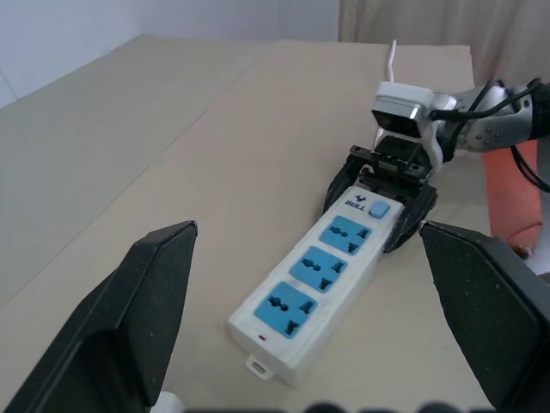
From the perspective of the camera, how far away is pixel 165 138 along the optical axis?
0.477m

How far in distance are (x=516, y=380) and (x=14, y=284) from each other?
383mm

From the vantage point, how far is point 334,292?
0.242m

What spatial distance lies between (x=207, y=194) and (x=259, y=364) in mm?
199

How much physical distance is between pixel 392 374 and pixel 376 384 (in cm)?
1.3

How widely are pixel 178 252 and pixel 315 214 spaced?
0.876 ft

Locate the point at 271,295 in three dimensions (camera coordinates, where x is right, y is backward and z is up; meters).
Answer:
(-0.003, -0.245, -0.063)

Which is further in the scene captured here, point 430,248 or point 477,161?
point 477,161

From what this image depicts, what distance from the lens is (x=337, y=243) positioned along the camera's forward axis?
273 millimetres

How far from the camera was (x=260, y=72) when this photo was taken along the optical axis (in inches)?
24.54

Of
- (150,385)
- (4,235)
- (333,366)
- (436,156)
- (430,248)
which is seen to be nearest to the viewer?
(150,385)

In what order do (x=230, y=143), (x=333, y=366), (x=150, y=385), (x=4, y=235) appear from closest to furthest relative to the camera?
(x=150, y=385) < (x=333, y=366) < (x=4, y=235) < (x=230, y=143)

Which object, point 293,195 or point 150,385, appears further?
point 293,195

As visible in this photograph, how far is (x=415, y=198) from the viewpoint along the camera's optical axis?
0.960 feet

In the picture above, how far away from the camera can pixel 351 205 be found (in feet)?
0.990

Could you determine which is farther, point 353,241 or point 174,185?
point 174,185

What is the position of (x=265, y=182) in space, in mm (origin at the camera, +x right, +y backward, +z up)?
(-10, -387, 28)

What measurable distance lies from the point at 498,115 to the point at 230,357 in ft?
1.059

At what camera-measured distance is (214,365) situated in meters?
0.242

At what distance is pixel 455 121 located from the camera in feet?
0.903

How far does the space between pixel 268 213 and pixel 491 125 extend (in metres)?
0.234

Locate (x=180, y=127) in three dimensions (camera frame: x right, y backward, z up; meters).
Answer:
(-0.138, -0.496, 0.117)

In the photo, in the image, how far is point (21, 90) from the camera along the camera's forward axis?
0.608 meters
